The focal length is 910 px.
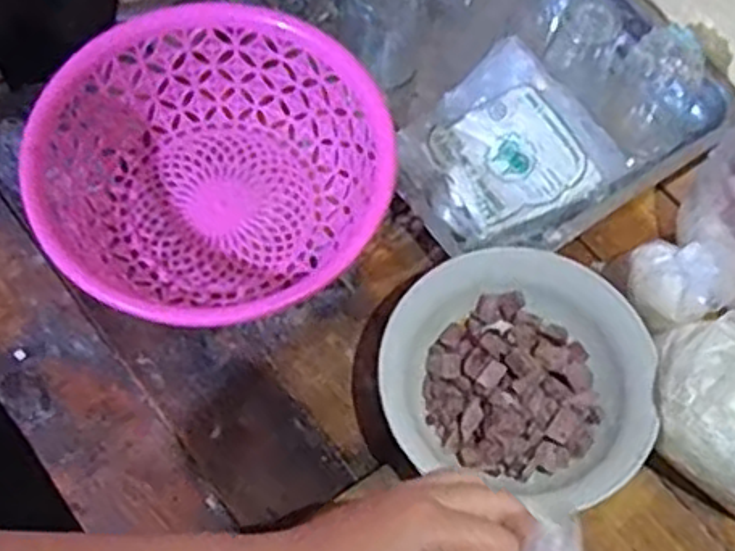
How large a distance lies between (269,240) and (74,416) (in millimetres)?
194

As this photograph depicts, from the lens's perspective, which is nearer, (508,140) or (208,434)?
(208,434)

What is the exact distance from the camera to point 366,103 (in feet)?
2.23

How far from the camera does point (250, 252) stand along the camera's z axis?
703 millimetres

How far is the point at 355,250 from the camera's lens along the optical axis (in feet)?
2.01

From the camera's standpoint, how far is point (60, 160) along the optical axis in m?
0.69

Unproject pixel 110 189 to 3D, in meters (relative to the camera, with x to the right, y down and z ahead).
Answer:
(-0.203, -0.068, 0.714)

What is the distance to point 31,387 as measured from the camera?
2.140ft

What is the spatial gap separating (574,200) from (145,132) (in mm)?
347

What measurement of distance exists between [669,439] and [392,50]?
38.9 cm

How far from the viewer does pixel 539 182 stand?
0.69 metres

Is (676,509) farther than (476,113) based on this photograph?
No

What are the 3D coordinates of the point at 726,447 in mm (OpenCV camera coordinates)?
(223, 107, 568)

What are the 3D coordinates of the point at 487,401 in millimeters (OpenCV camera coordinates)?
(84, 88, 635)

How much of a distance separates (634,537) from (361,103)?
1.207 ft

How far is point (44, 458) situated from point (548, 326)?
37.2 centimetres

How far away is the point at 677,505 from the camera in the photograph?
0.64 meters

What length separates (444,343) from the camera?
66.0 cm

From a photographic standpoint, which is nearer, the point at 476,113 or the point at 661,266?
the point at 661,266

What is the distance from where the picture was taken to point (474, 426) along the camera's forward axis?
0.63 meters

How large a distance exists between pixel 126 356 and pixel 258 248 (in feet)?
0.42
